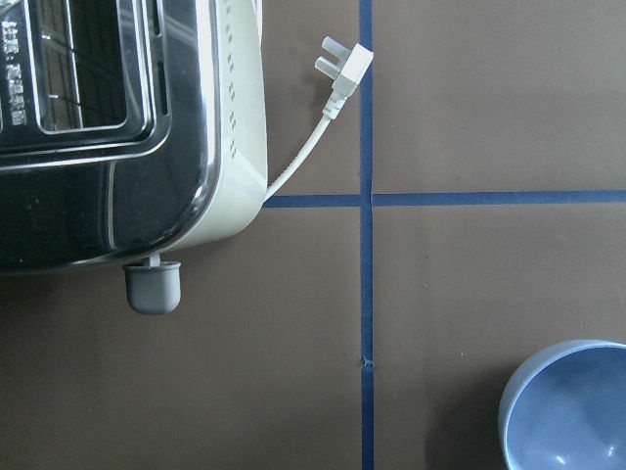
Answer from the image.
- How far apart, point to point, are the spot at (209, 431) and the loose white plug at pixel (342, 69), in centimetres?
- 30.9 cm
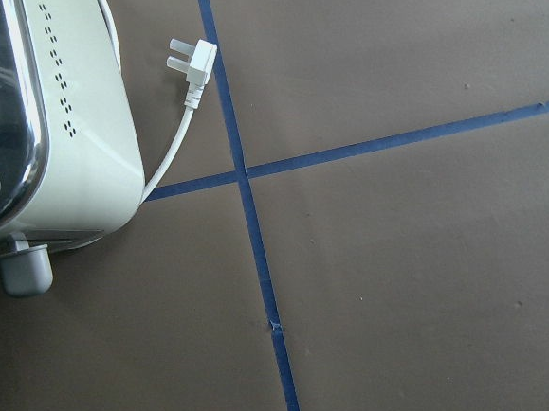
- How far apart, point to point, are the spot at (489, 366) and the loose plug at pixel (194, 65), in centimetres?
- 35.0 cm
